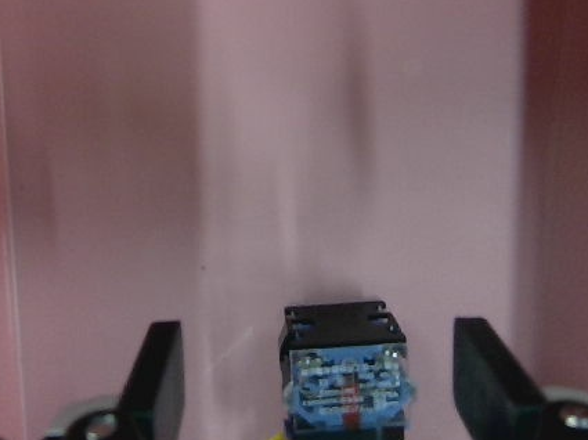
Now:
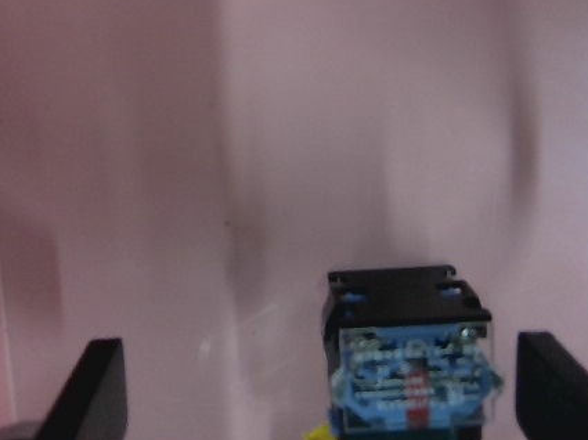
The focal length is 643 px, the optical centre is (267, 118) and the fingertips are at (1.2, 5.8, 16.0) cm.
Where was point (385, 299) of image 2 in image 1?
[327, 326]
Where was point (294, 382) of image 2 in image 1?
[258, 400]
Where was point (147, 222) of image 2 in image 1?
[140, 267]
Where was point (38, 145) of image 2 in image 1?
[52, 206]
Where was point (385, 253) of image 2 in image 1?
[329, 292]
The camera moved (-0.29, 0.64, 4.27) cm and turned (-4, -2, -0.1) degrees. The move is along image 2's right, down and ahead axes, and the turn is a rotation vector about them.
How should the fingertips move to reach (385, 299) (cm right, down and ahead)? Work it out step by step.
Same point in image 1: (327, 326)
Lens distortion: small
Corrected for the turn = (327, 326) rotated by (4, 2, 0.1) degrees = (348, 278)
Shift in x = 348 − 385 = -37 px
Pixels from centre = 348 − 267 = 81 px
Depth = (focal length × move right − pixels from centre × move ahead) ÷ shift = (643 × (-0.29) − 81 × 4.27) ÷ (-37) = (-186.47 − 345.87) ÷ (-37) = -532.34 ÷ (-37) = 14.4 cm
Right of the camera = (x − centre x) × depth ÷ focal length = (385 − 267) × 14.4 ÷ 643 = 2.6 cm
Down from the camera = (y − centre y) × depth ÷ focal length = (299 − 118) × 14.4 ÷ 643 = 4.1 cm
Offset = (right, down, depth) − fingertips = (2.6, 4.1, 14.4) − (1.2, 5.8, 16.0) = (1.4, -1.7, -1.6) cm
Between the fingers? no
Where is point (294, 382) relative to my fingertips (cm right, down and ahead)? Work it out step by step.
Same point in image 1: (258, 400)
Lens distortion: small
Corrected for the turn = (258, 400) rotated by (4, 2, 0.1) degrees = (280, 348)
Shift in y = 348 − 382 = -34 px
Pixels from centre = 348 − 118 = 230 px
Depth = (focal length × move down − pixels from centre × move ahead) ÷ shift = (643 × 0.64 − 230 × 4.27) ÷ (-34) = (411.52 − 982.1) ÷ (-34) = -570.58 ÷ (-34) = 16.8 cm
Right of the camera = (x − centre x) × depth ÷ focal length = (294 − 267) × 16.8 ÷ 643 = 0.7 cm
Down from the camera = (y − centre y) × depth ÷ focal length = (382 − 118) × 16.8 ÷ 643 = 6.9 cm
Offset = (right, down, depth) − fingertips = (0.7, 6.9, 16.8) − (1.2, 5.8, 16.0) = (-0.5, 1.1, 0.8) cm
Between the fingers? maybe
